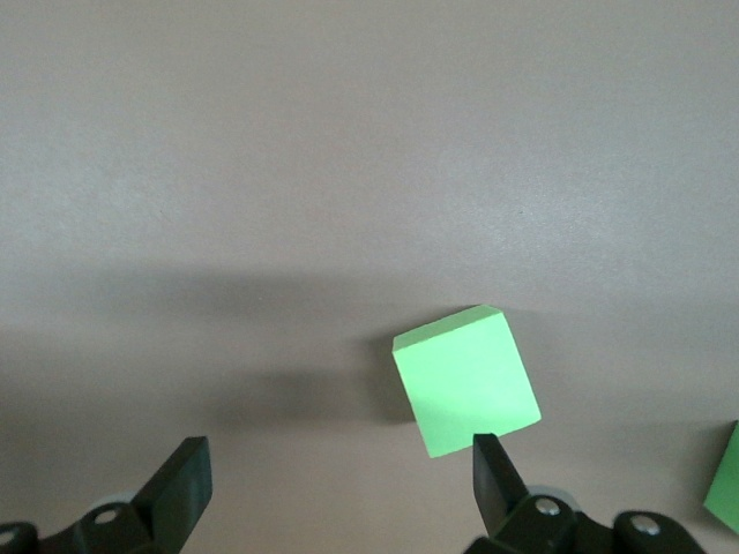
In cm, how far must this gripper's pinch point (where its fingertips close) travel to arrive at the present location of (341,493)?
15.3

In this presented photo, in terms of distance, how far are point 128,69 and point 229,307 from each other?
0.164 metres

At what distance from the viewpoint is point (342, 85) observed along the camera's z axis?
0.276m

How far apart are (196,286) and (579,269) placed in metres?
0.242

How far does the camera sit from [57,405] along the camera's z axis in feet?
0.976

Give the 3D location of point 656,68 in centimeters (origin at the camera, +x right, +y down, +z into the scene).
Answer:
(17.1, -12.7, 26.6)

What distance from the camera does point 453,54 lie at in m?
0.272

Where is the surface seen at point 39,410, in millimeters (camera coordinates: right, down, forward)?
(-224, 89, 298)

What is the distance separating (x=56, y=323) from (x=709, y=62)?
44.2 cm

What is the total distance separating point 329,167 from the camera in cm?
28.0

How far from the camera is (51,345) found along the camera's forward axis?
295 mm

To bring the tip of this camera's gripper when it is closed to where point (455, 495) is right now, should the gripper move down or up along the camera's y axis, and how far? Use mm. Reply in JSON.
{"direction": "down", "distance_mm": 82}

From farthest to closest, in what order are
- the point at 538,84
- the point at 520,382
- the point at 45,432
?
the point at 45,432, the point at 538,84, the point at 520,382

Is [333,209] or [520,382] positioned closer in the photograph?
[520,382]

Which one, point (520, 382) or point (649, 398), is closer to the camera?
point (520, 382)

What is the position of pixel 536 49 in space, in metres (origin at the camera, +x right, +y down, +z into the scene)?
(0.099, -0.140, 0.269)

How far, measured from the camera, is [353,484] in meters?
0.292

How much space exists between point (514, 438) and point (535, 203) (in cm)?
14.9

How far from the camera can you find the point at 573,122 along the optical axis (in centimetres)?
27.1

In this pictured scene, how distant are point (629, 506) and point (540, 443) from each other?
0.070 m

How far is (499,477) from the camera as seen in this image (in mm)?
120

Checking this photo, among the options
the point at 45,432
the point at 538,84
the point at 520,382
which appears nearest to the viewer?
the point at 520,382

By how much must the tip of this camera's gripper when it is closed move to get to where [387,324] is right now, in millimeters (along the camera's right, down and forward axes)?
(20, -31, 120)

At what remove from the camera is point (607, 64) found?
0.878 feet

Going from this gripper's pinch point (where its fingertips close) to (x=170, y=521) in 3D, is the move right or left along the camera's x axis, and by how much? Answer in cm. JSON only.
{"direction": "left", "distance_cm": 4.3}

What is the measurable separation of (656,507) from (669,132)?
23.6 cm
